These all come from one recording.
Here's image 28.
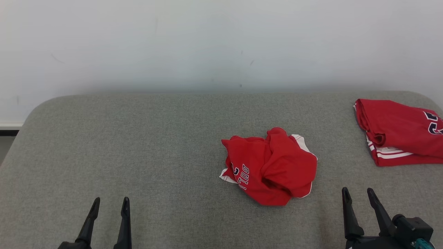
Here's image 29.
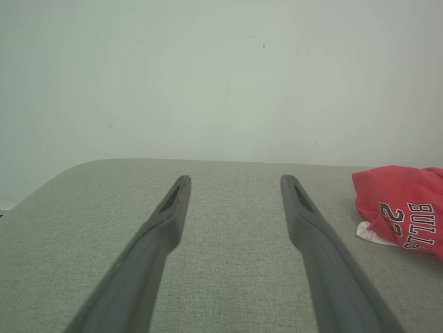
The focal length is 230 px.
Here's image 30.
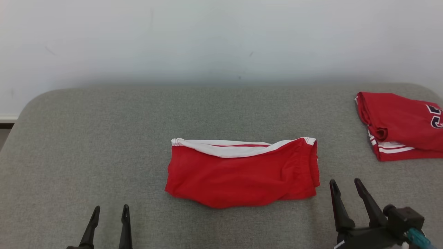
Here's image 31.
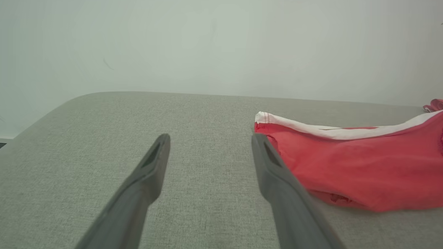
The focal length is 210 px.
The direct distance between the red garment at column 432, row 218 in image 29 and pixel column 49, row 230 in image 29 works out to eighteen inches.
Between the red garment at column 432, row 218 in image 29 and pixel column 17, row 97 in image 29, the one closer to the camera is the red garment at column 432, row 218 in image 29.
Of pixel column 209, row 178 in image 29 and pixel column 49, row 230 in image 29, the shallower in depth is pixel column 49, row 230 in image 29.
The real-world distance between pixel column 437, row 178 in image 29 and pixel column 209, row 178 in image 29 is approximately thirteen inches.
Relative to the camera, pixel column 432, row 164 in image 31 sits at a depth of nine inches.
